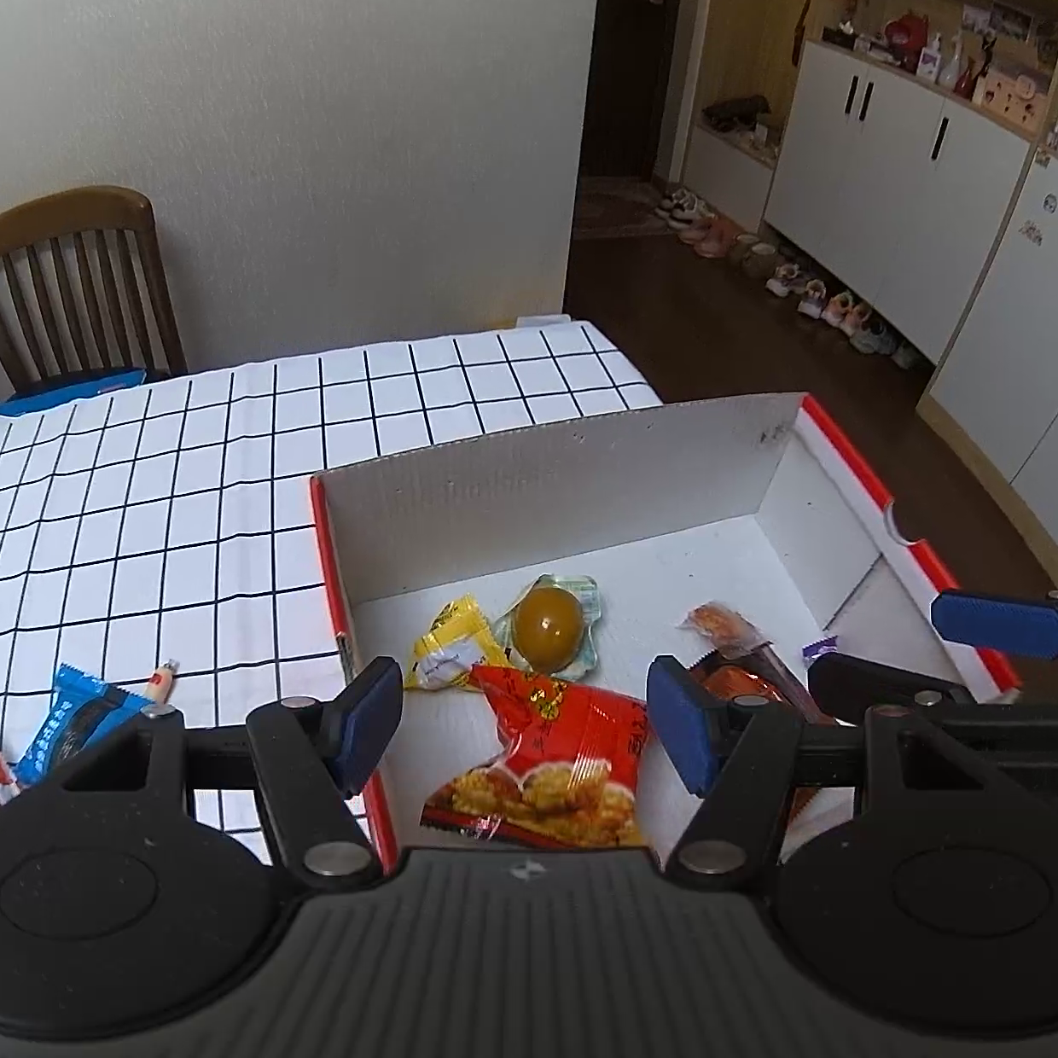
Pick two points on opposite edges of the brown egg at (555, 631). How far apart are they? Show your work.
Physical size: about 3.5 cm
Endpoints: (512, 619), (580, 639)
Apparent size = sqrt((580 - 512)^2 + (639 - 619)^2) = 71 px
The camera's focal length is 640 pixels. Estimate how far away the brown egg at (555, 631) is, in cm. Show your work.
Distance from the camera = focal length * physical size / apparent size = 640 * 3.5 / 71 = 31.5 cm
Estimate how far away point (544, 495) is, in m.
0.327
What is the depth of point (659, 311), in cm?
193.2
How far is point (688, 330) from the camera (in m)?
1.875
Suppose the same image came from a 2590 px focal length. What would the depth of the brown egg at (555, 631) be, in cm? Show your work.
Distance from the camera = focal length * physical size / apparent size = 2590 * 3.5 / 71 = 127.7 cm
